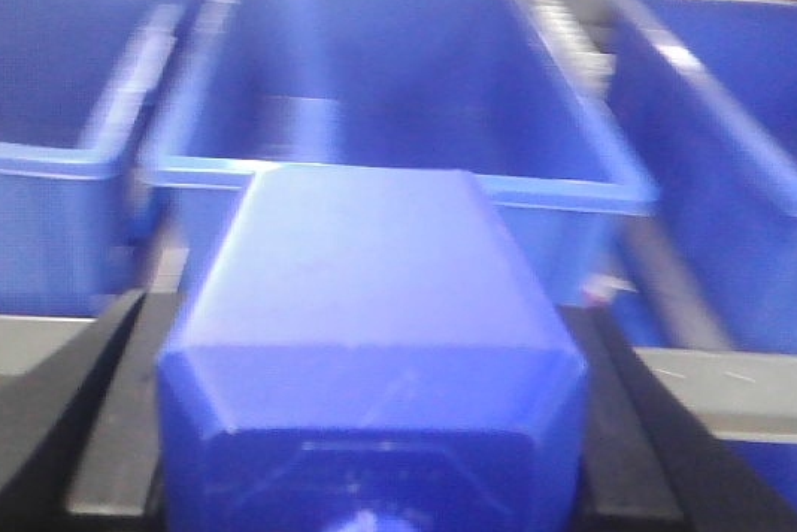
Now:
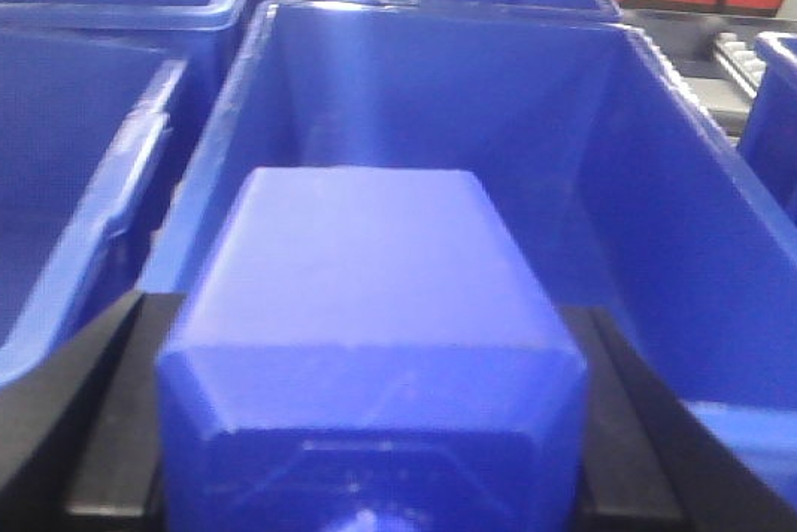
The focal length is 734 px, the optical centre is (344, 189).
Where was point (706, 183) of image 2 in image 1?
[543, 88]
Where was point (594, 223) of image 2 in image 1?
[486, 136]
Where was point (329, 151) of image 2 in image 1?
[286, 86]
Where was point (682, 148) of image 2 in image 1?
[533, 68]
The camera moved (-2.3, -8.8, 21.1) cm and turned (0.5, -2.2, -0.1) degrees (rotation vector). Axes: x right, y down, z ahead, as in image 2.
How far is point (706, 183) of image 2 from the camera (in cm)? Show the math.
Same point in image 1: (543, 88)
Lens distortion: small
Without the rotation = (543, 88) rotated by (-0.5, 2.2, 0.1) degrees = (574, 94)
Disparity in x = 574 - 706 = -132 px
Pixels from centre = 574 - 344 = 230 px
Depth = (focal length * move right - pixels from centre * move ahead) / disparity = (734 * (-2.3) - 230 * 21.1) / (-132) = (-1688.2 - 4853) / (-132) = -6541.2 / (-132) = 49.6 cm
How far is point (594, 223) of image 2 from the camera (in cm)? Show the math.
Same point in image 1: (486, 136)
Lens distortion: small
Without the rotation = (486, 136) rotated by (-0.5, 2.2, 0.1) degrees = (515, 142)
Disparity in y = 142 - 223 = -81 px
Pixels from centre = 142 - 189 = -47 px
Depth = (focal length * move down - pixels from centre * move ahead) / disparity = (734 * (-8.8) - (-47) * 21.1) / (-81) = (-6459.2 - (-991.7)) / (-81) = -5467.5 / (-81) = 67.5 cm
